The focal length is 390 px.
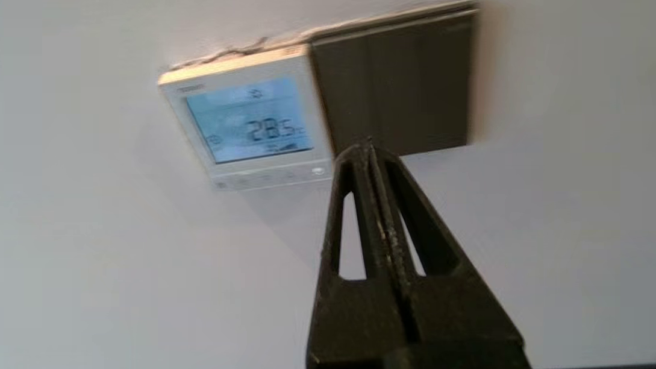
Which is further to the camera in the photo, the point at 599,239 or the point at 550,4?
the point at 599,239

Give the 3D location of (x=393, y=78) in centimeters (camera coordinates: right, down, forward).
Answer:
(3.5, -5.7, 20.9)

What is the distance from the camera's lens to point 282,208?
285 millimetres

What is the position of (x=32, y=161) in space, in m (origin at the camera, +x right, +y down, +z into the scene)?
(-0.203, -0.016, 0.258)

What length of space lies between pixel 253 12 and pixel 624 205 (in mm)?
278

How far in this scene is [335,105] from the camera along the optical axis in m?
0.219

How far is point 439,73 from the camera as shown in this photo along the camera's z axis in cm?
20.7

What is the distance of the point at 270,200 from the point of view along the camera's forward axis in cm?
28.0

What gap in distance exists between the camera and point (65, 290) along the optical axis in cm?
34.2

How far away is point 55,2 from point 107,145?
0.090 m

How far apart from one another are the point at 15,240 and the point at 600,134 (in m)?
0.431

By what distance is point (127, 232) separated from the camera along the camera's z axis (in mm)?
301

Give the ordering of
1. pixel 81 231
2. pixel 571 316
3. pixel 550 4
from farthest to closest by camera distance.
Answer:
pixel 571 316 > pixel 81 231 > pixel 550 4

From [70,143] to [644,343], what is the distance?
526 millimetres

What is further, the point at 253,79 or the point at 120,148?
the point at 120,148

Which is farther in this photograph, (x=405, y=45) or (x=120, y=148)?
(x=120, y=148)

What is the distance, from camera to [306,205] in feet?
0.928

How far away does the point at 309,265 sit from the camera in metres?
0.317

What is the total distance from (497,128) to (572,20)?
0.067 meters

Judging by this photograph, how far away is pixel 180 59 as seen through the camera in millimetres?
216

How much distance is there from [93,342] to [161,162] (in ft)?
0.817

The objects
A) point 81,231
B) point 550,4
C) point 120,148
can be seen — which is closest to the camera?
point 550,4

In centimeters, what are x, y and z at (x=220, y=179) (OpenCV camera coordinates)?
(-7.0, -0.3, 25.4)
